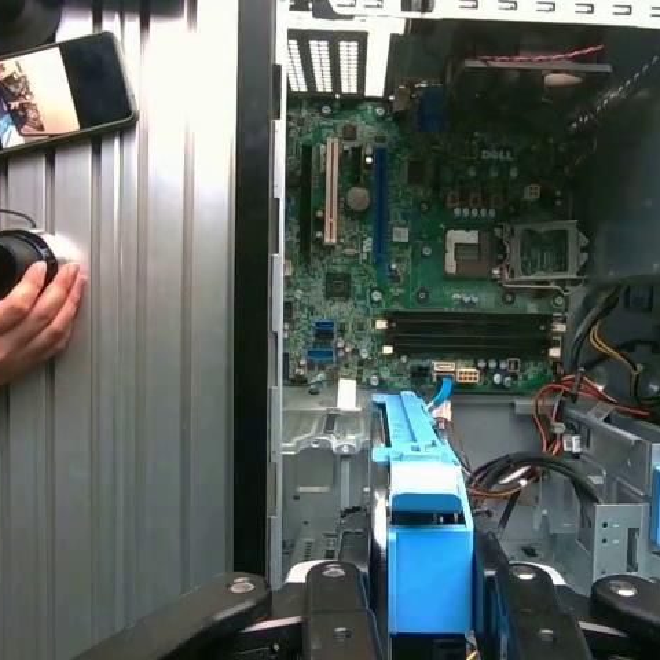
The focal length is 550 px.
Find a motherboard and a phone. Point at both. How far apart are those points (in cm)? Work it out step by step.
Motherboard: at (436, 244), depth ~ 46.1 cm
Phone: at (51, 95), depth ~ 45.1 cm
Gap in the image plane ~ 34.6 cm
Depth gap = 46.1 - 45.1 = 1.0 cm
Total distance = sqrt(gap in the image plane**2 + depth gap**2) = sqrt(34.6**2 + 1.0**2) = 34.6 cm
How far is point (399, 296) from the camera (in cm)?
46.1
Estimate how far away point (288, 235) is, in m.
0.454
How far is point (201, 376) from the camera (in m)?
0.474
